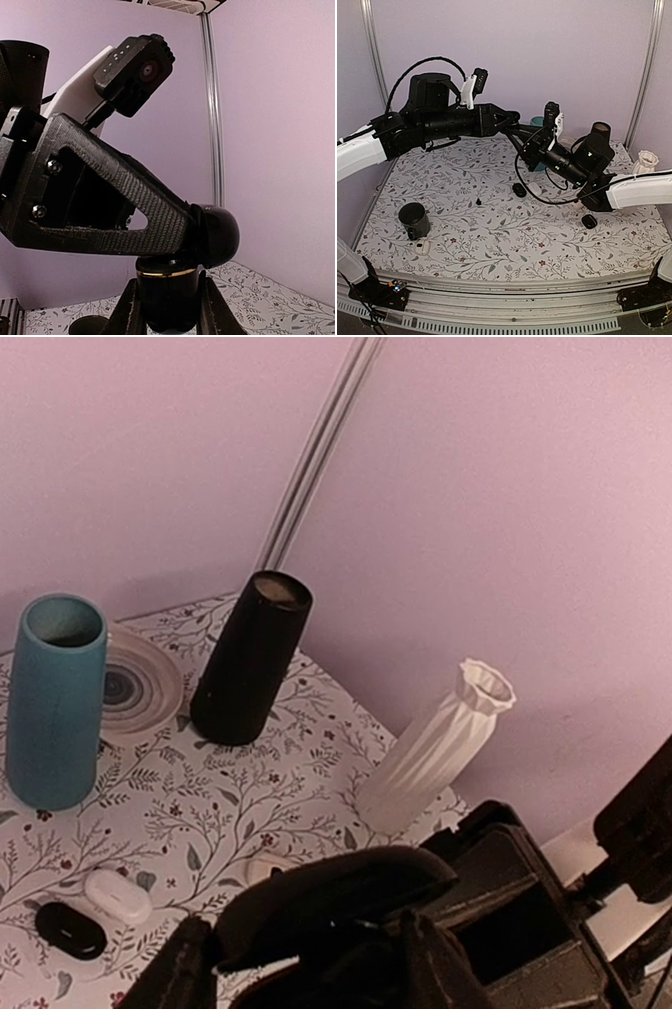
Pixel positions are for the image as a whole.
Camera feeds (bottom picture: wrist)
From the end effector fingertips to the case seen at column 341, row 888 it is 1.5 cm.
